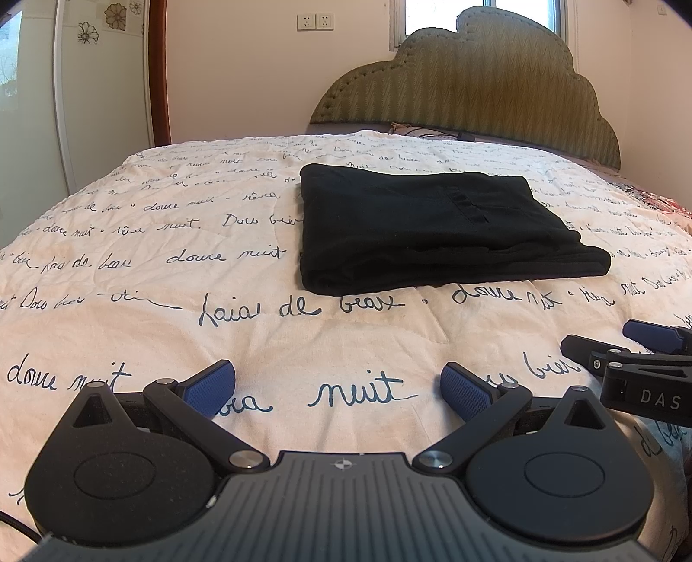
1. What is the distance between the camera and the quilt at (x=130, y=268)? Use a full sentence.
The range from the camera to the quilt at (x=130, y=268) is 21.1cm.
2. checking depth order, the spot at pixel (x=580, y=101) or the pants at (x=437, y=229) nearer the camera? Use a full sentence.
The nearer to the camera, of the spot at pixel (x=580, y=101) and the pants at (x=437, y=229), is the pants at (x=437, y=229).
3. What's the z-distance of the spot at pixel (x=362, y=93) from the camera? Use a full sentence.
The distance between the lens and the spot at pixel (x=362, y=93) is 129.8cm.
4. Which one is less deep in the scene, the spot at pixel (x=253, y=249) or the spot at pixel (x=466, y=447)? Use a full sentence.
Comparing how far the spot at pixel (x=253, y=249) and the spot at pixel (x=466, y=447) are from the camera, the nearer is the spot at pixel (x=466, y=447).
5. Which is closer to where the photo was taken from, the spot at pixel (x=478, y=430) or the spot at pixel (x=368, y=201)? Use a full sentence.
Between the spot at pixel (x=478, y=430) and the spot at pixel (x=368, y=201), the one closer to the camera is the spot at pixel (x=478, y=430).
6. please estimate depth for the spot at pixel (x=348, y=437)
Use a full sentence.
The estimated depth of the spot at pixel (x=348, y=437) from the camera is 12.1cm.
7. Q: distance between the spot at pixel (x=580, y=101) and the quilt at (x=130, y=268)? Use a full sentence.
A straight line from the spot at pixel (x=580, y=101) to the quilt at (x=130, y=268) would be 223.0cm long.
